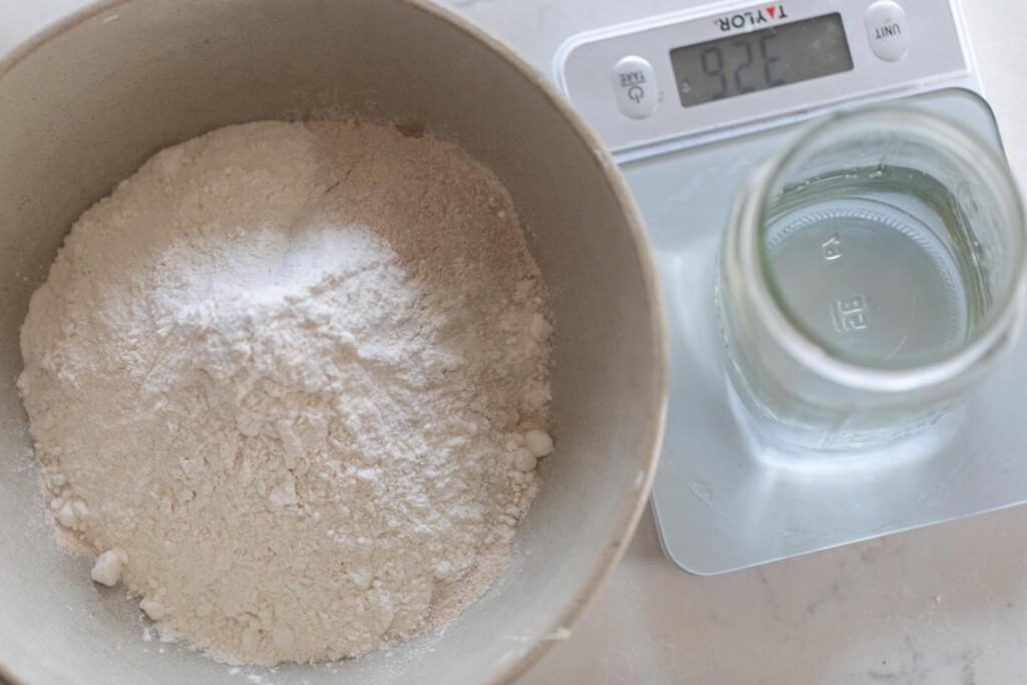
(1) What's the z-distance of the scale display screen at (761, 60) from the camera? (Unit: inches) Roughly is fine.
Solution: 20 inches.
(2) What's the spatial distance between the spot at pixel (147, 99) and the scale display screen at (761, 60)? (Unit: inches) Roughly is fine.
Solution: 8 inches.
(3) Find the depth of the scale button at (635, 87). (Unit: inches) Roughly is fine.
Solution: 20 inches.
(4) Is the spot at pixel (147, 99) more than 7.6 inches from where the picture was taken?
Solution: Yep.
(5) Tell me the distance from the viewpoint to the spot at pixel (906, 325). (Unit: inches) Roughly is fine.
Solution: 19 inches.
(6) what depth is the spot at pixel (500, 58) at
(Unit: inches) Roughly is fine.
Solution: 17 inches.
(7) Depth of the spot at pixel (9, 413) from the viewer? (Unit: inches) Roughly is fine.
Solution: 19 inches.
